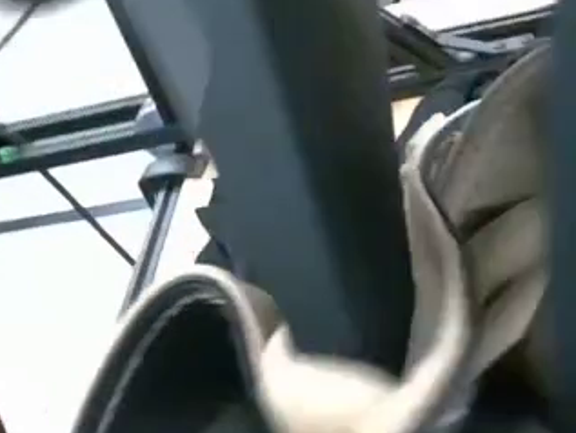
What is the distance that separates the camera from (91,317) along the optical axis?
1522 millimetres

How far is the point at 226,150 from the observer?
63 millimetres

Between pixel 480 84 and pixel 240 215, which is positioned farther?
pixel 480 84

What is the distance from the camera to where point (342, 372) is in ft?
0.214

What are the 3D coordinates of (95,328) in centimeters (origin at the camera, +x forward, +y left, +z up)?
(148.3, 48.5, -28.3)

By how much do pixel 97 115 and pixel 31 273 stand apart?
1274mm

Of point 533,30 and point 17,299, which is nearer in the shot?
point 533,30

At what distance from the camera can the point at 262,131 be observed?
0.061m

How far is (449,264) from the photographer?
0.077m

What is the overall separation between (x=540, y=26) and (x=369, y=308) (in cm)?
50.7

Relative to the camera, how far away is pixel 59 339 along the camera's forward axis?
149.4 centimetres

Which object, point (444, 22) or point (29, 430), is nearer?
point (444, 22)

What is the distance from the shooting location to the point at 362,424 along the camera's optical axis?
61 mm

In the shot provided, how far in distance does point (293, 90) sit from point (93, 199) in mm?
1960

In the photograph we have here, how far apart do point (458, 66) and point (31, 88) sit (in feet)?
8.082

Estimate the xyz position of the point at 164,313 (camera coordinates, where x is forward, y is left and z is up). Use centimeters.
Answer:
(8.6, 1.8, -1.4)

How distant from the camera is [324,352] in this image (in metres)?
0.066

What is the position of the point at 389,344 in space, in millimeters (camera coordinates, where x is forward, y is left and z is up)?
(67, -12, -15)

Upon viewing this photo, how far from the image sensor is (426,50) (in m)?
0.462

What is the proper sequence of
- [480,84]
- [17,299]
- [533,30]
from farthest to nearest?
[17,299] > [533,30] > [480,84]

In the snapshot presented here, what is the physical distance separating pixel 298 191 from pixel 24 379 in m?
1.560

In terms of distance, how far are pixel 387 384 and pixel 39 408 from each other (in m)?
1.469

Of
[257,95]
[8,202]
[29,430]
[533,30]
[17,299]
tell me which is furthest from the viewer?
[8,202]
